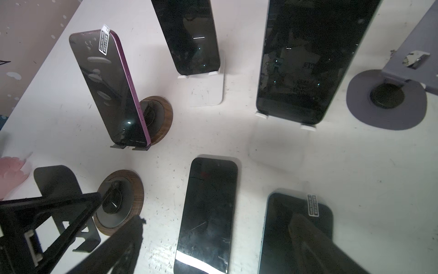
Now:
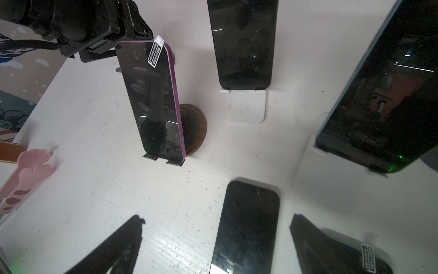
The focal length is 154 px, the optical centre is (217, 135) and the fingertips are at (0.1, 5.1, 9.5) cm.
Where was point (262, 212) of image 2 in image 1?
[222, 182]
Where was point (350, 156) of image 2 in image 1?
[286, 115]
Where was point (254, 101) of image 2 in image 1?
[213, 86]
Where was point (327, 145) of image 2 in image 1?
[265, 107]
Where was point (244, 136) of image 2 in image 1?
[206, 118]
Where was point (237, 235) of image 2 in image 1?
[201, 206]
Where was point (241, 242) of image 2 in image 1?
[204, 212]
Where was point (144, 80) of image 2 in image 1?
[99, 69]
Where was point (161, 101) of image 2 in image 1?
[118, 88]
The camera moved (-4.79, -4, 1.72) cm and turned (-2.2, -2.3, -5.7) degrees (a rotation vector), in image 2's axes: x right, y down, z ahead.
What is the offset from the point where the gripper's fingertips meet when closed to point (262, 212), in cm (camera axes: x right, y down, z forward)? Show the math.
Match in image 1: (222, 182)
Lens distortion: small
With the camera's turn undone = (222, 182) rotated by (2.2, 2.3, 5.7) degrees = (224, 176)
Parallax in x = 224 - 262 = -38 px
Pixels from centre = 224 - 217 = 7 px
Depth = (focal length * move right - pixels from centre * move ahead) / parallax = (154 * (-4.79) - 7 * 1.72) / (-38) = (-737.66 - 12.04) / (-38) = -749.7 / (-38) = 19.7 cm
Right of the camera: about 5.7 cm
Down from the camera: about 9.2 cm
Offset = (right, down, depth) - fingertips = (5.7, 9.2, 19.7) - (0.1, 5.1, 9.5) = (5.6, 4.1, 10.2) cm
Would the fingertips close on that exact spot? no
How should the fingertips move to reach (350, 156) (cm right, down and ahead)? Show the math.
Match in image 1: (286, 115)
Lens distortion: small
With the camera's turn undone = (286, 115) rotated by (2.2, 2.3, 5.7) degrees = (296, 116)
Parallax in x = 296 - 350 = -54 px
Pixels from centre = 296 - 217 = 79 px
Depth = (focal length * move right - pixels from centre * move ahead) / parallax = (154 * (-4.79) - 79 * 1.72) / (-54) = (-737.66 - 135.88) / (-54) = -873.54 / (-54) = 16.2 cm
Right of the camera: about 14.1 cm
Down from the camera: about 2.1 cm
Offset = (right, down, depth) - fingertips = (14.1, 2.1, 16.2) - (0.1, 5.1, 9.5) = (14.0, -3.0, 6.7) cm
Would the fingertips close on that exact spot? no
